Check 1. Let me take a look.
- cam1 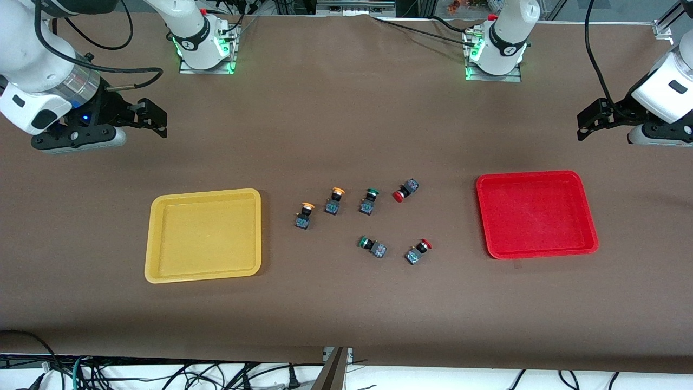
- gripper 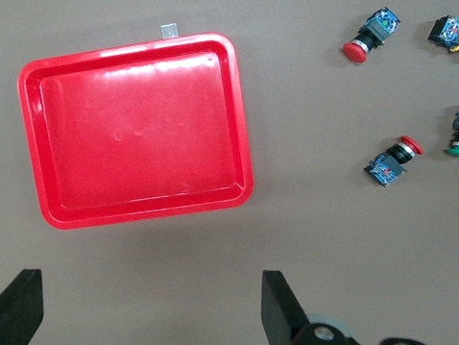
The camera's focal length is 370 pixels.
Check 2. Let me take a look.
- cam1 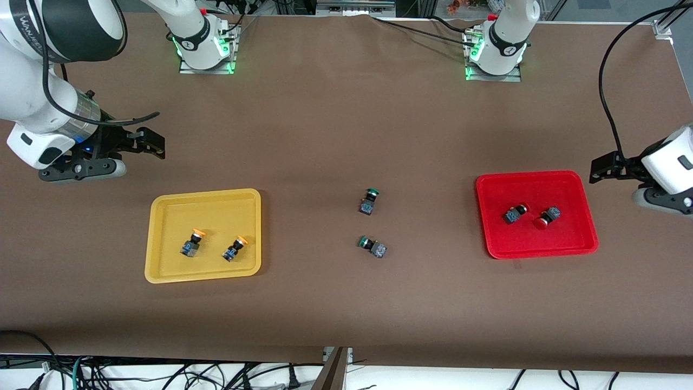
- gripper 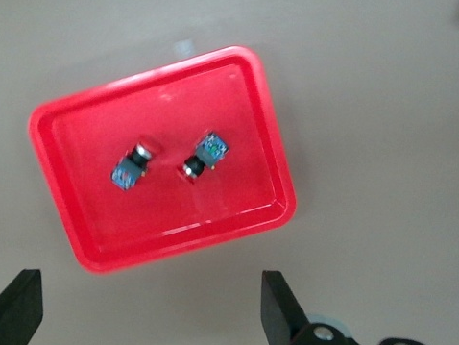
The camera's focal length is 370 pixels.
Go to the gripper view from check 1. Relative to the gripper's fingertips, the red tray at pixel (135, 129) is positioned 2 inches left, 1 inch up and 17 inches forward.
